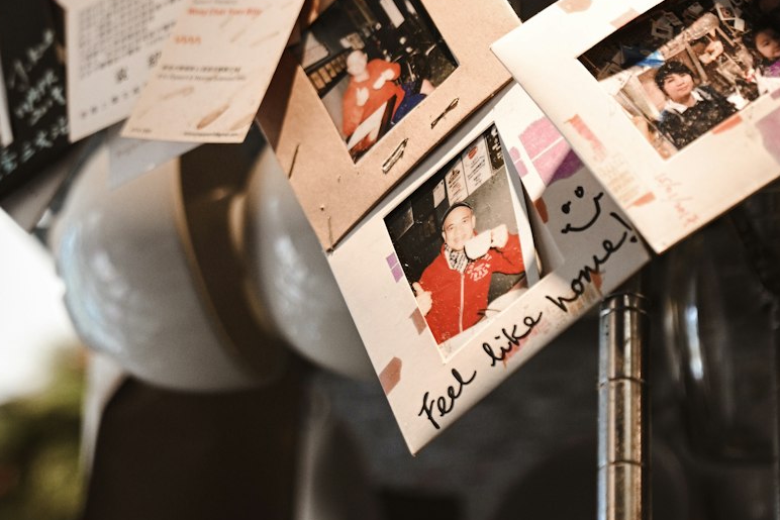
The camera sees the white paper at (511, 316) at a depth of 57cm.
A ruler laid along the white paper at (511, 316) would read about 9cm.
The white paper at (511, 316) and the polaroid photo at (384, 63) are 11cm apart.
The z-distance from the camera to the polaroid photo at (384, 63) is 64cm.
